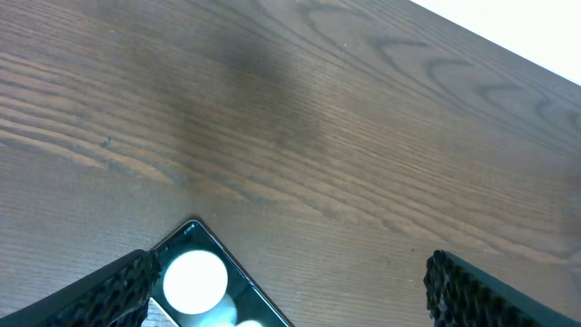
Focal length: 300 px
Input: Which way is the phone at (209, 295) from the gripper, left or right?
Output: left
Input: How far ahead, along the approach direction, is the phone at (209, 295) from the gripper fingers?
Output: I'd say 0.118m.
